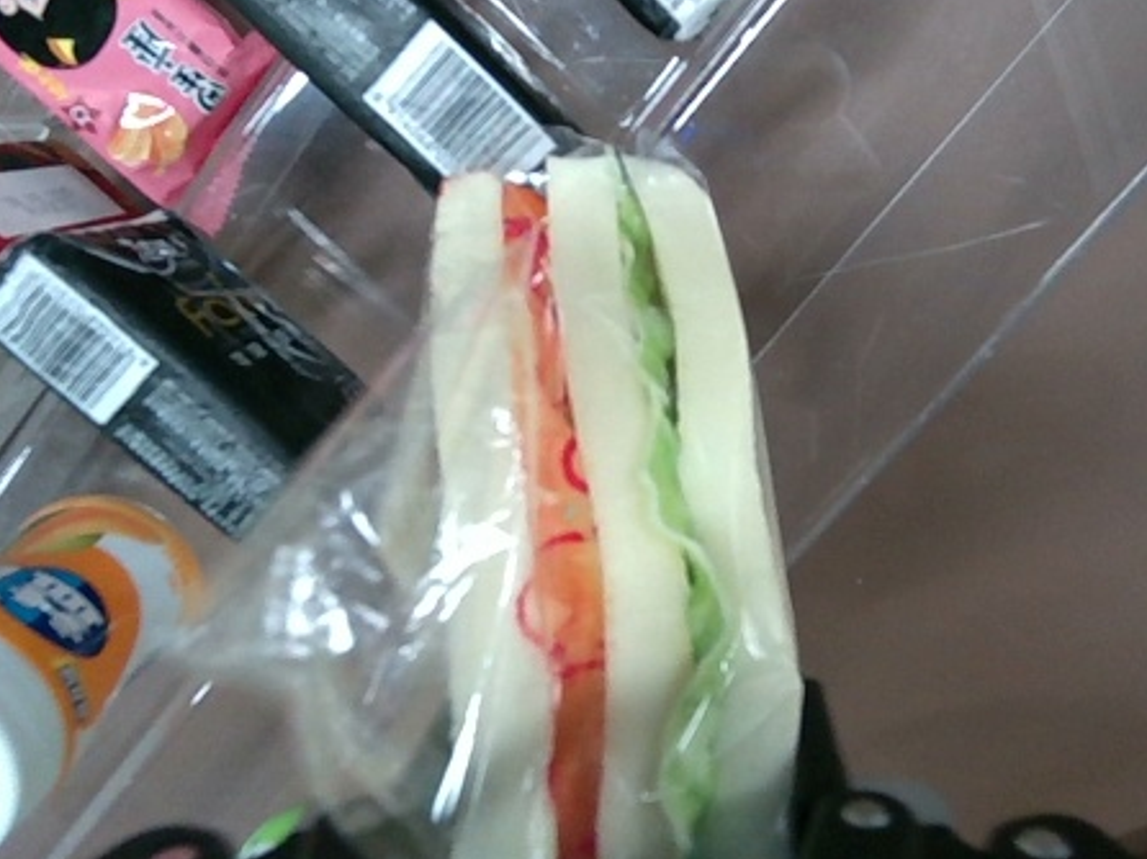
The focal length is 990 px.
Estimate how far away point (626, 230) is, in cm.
16.8
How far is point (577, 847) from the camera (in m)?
0.119
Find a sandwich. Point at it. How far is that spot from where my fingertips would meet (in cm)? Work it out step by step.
Where the fingertips would meet: pixel (646, 722), depth ≈ 15.5 cm
Sandwich: pixel (608, 554), depth ≈ 13.7 cm
Forward = object depth - fingertip depth = 13.7 - 15.5 = -1.8 cm
Right of the fingertips ≈ -0.4 cm
Down from the fingertips ≈ -3.0 cm
Distance = √(forward² + right² + down²) = √((-1.8)² + (-0.4)² + (-3.0)²) = 3.5 cm
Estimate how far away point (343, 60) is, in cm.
18.3
